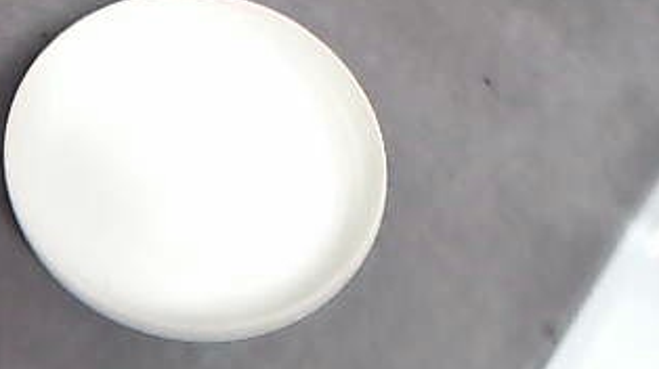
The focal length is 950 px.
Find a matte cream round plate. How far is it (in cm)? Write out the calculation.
Position in the image: (198, 164)
Edges: (5, 165), (385, 165)
Size in pixels = 385 - 5 = 380 px
Physical size ≈ 20.4 cm
Distance from the camera = focal length * physical size / size in pixels = 950 * 20.4 / 380 = 51.0 cm
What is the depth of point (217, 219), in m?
0.52
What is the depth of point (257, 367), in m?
0.50
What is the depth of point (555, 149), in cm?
61.5
